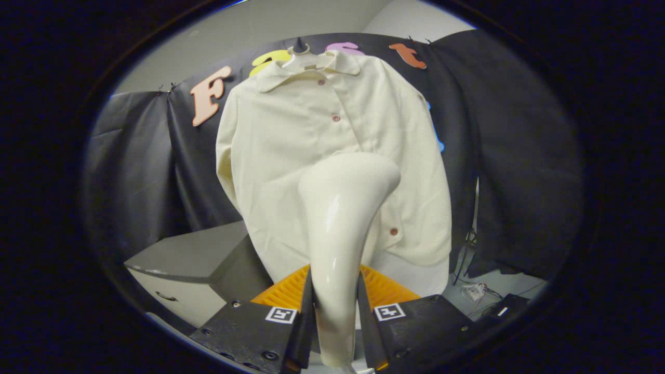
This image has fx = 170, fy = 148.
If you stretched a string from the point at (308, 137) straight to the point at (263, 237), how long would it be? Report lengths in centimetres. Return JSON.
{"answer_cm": 20.9}
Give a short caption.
Gripper holding a flared object before a cream shirt
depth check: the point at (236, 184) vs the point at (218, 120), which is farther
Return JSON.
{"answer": "point at (218, 120)"}
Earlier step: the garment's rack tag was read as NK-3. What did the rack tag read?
The rack tag read NK-3.
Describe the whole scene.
A wide-angle view shows a black gripper with orange parts and square printed markers holding a smooth, cream-colored flared object. Behind it hangs a cream collared shirt with brownish buttons, against dark drapes with colorful letter shapes. A grey boxy object sits to the left, and the edges of the image are black.
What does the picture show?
A gripper holds a glossy, cream-colored object with a flared end in front of a hanging cream button-up shirt.
